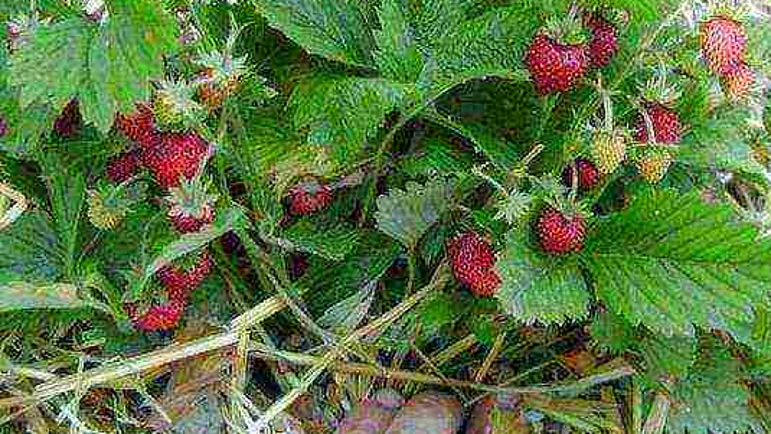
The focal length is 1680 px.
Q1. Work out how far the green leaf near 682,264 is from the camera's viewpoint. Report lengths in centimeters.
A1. 41.0 centimeters

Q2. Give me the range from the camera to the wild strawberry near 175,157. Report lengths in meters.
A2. 0.383 meters

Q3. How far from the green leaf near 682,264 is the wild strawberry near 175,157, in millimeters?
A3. 125 millimeters

